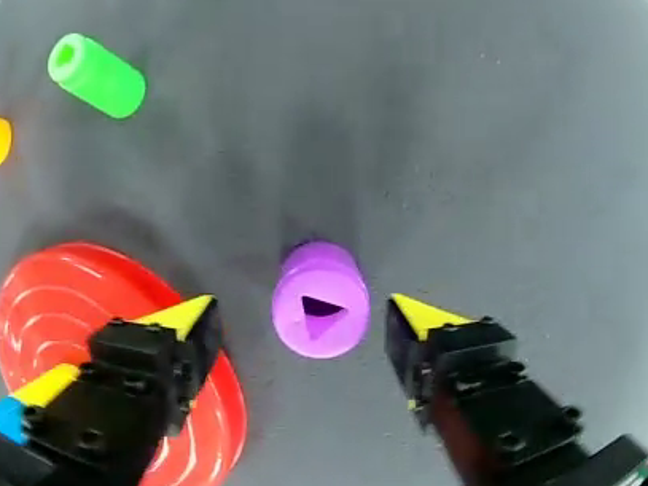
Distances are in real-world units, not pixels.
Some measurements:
[INFO] straight-line distance the spot at pixel (422, 148) to the spot at pixel (273, 45): 0.090 metres.
[INFO] straight-line distance the spot at pixel (575, 223) to the spot at pixel (281, 139): 0.171 metres.
[INFO] straight-line distance the spot at pixel (198, 206) to the spot at pixel (449, 107): 0.131 metres.
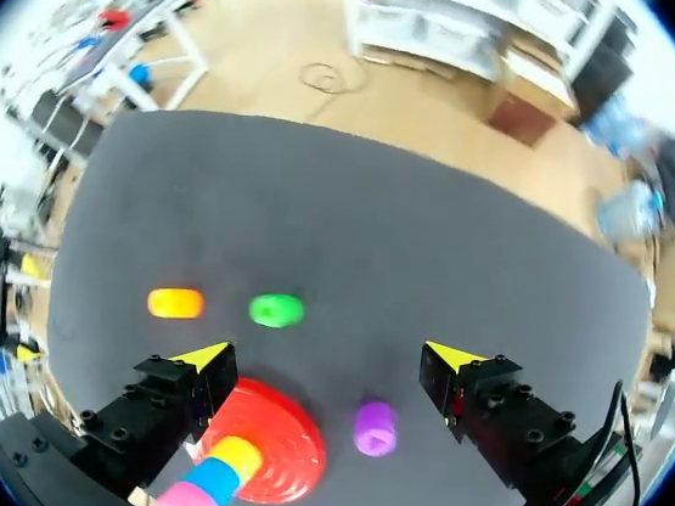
[INFO] straight-line distance the spot at pixel (422, 335) to the spot at pixel (381, 83): 1.342 metres.
[INFO] straight-line distance the spot at pixel (349, 367) to the spot at pixel (292, 386): 0.061 metres.
[INFO] straight-line distance the spot at pixel (305, 352) to the spot at pixel (549, 279): 0.274 metres.
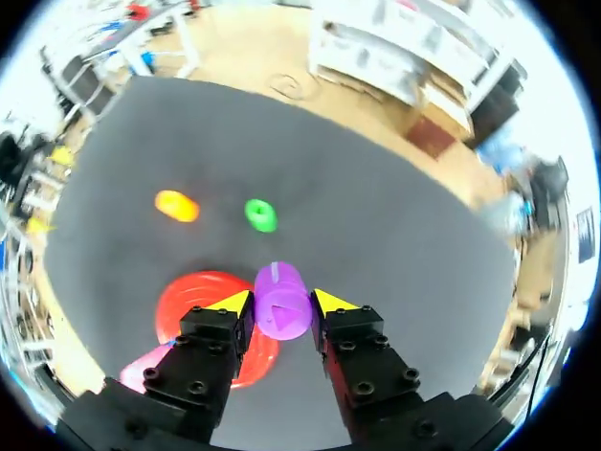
[INFO] straight-line distance the spot at pixel (344, 158) to the spot at pixel (116, 244): 0.413 metres.
[INFO] straight-line distance the spot at pixel (328, 224) to the spot at pixel (160, 105): 0.420 metres.
[INFO] straight-line distance the spot at pixel (158, 274) to the spot at pixel (259, 342): 0.179 metres.
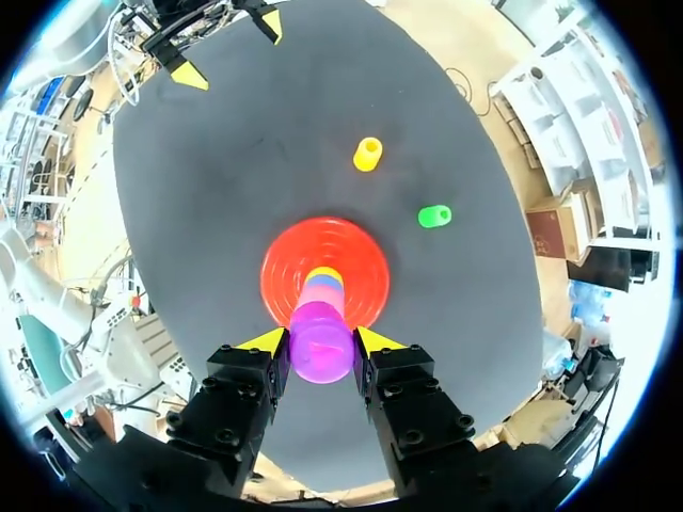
[INFO] straight-line distance the spot at pixel (428, 137) to the spot at pixel (495, 339): 0.365 metres.
[INFO] straight-line distance the spot at pixel (416, 314) to the spot at pixel (374, 438): 0.291 metres.
[INFO] straight-line distance the spot at pixel (445, 189) to the spot at pixel (336, 352): 0.286 metres.
